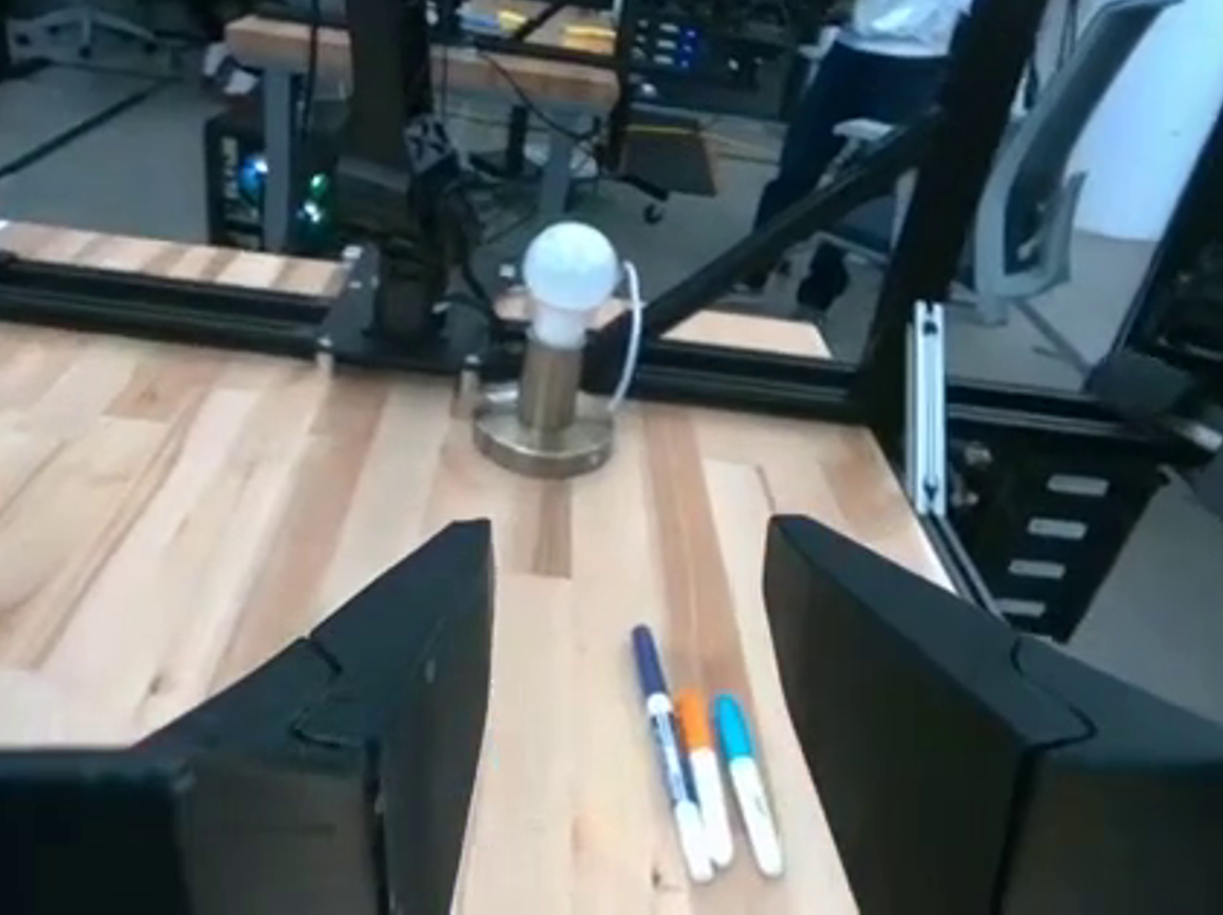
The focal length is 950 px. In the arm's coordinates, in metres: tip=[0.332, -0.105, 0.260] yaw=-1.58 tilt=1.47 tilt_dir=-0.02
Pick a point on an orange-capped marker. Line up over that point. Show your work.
Orange-capped marker: at (692, 710)
Where the gripper would land: below the image
Gap right in the image ≈ 0.080 m
Gap up in the image ≈ 0.242 m
Image right, in the arm's axes = (cos(yaw), sin(yaw)) = (cos(-1.58), sin(-1.58)) = (-0.009, -1.000)
Image up, in the arm's axes = (-sin(yaw), cos(yaw)) = (1.000, -0.009)
Move = gap right * image right + gap up * image up = 0.080 * (-0.009, -1.000) + 0.242 * (1.000, -0.009) = (0.241, -0.082) m
New position = tip + move = (0.332, -0.105) + (0.241, -0.082) = (0.573, -0.187) m
Distance to move = sqrt(0.241^2 + (-0.082)^2) = 0.255 m
Lined up already (within 0.02 m)? 0.255 >= 0.02, so no
